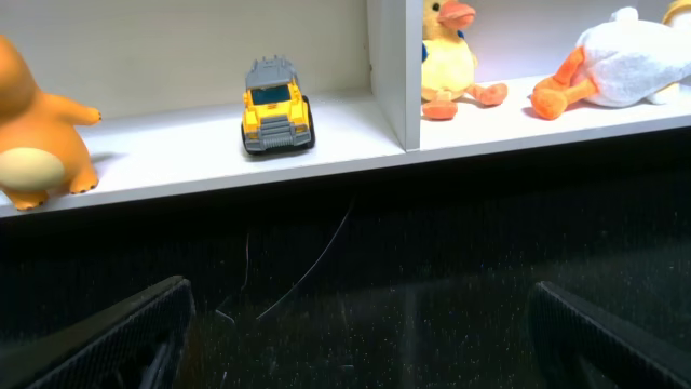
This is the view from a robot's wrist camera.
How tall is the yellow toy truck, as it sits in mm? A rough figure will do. approximately 70 mm
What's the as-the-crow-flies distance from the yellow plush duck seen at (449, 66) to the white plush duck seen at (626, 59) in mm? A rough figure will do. approximately 146 mm
